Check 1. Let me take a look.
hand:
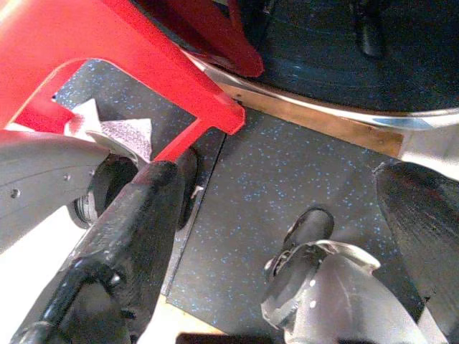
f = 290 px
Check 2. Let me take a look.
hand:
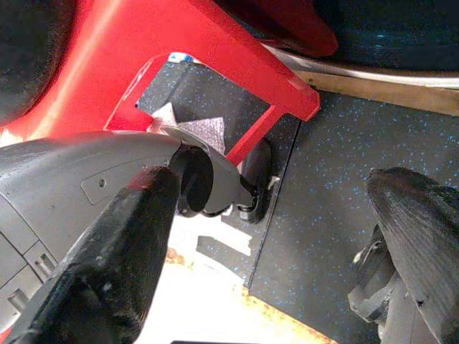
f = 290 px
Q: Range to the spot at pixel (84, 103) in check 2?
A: about 27.7cm
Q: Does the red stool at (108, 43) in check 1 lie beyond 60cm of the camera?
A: no
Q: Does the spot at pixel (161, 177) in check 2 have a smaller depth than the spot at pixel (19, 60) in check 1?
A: yes
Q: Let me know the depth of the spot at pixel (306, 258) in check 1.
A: about 24.5cm
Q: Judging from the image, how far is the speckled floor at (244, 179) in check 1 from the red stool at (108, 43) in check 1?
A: about 41.0cm
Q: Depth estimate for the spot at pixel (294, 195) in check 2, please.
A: about 61.5cm
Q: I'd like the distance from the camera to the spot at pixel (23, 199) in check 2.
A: about 13.9cm
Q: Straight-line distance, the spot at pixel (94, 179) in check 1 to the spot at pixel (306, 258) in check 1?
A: about 21.9cm
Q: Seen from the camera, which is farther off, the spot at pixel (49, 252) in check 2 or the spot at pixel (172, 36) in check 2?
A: the spot at pixel (172, 36) in check 2
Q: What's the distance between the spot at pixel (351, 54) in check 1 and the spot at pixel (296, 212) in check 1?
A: about 32.1cm
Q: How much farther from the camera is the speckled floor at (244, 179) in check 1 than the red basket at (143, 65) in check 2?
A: 33.5cm
